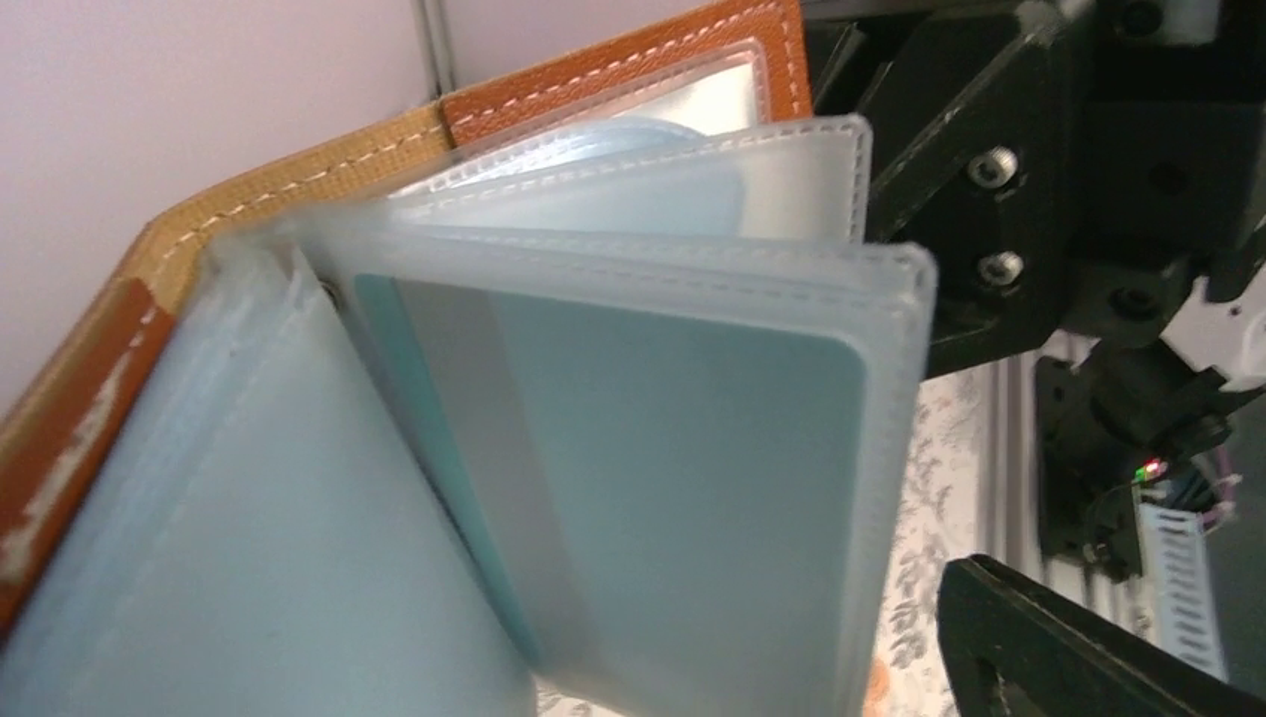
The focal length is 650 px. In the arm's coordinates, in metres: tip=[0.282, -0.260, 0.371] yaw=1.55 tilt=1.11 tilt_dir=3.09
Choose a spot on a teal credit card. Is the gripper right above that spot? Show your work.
Teal credit card: pixel (672, 450)
Spot straight below the gripper: (648, 590)
Offset right in the image ≈ 0.001 m
Offset up in the image ≈ 0.003 m
Image right, in the arm's axes = (cos(yaw), sin(yaw)) = (cos(1.55), sin(1.55)) = (0.021, 1.000)
Image up, in the arm's axes = (-sin(yaw), cos(yaw)) = (-1.000, 0.021)
Move = offset right × image right + offset up × image up = 0.001 × (0.021, 1.000) + 0.003 × (-1.000, 0.021) = (-0.003, 0.001) m
Target = tip + move = (0.282, -0.260) + (-0.003, 0.001) = (0.279, -0.259) m
Length of the move = √((-0.003)² + 0.001²) = 0.003 m
Lined up (within 0.02 m)? 0.003 < 0.02, so yes
